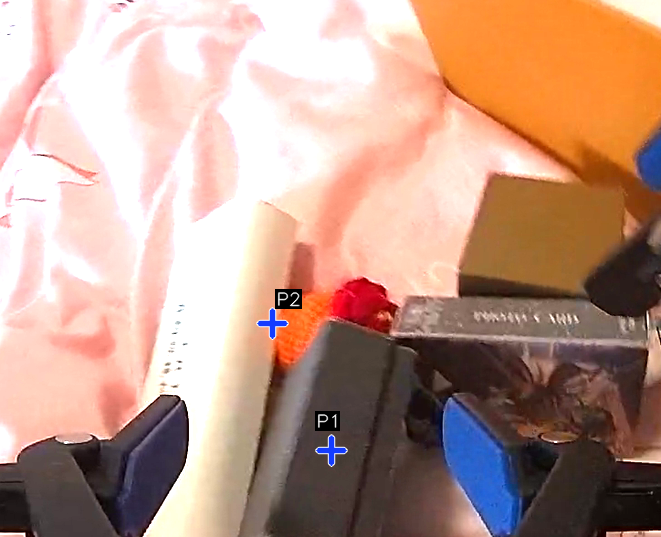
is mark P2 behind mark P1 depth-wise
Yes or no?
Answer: Yes
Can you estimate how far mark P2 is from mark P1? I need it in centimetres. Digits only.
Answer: 9.6
